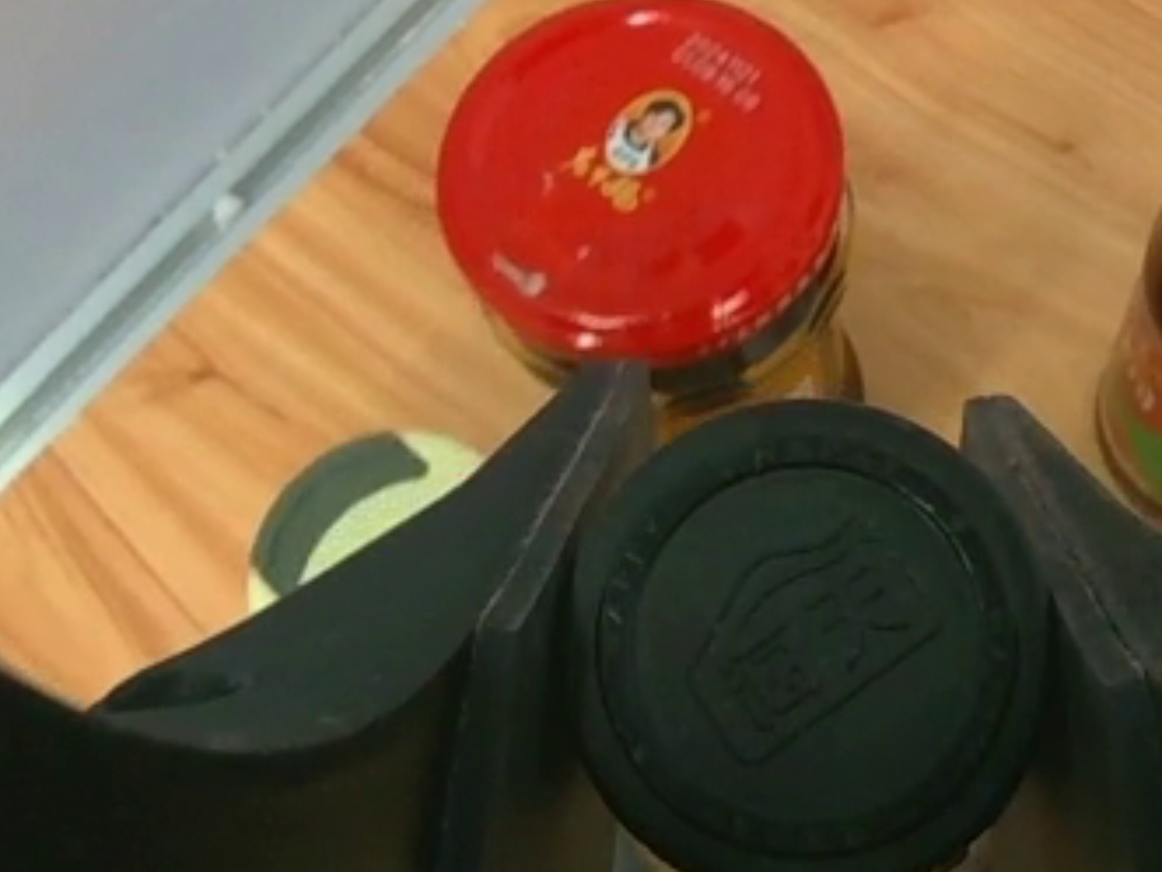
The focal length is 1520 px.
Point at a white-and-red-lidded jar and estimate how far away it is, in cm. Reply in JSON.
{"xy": [645, 204], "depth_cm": 23.5}
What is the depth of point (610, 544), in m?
0.099
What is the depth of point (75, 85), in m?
0.390
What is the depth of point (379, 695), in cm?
7.4
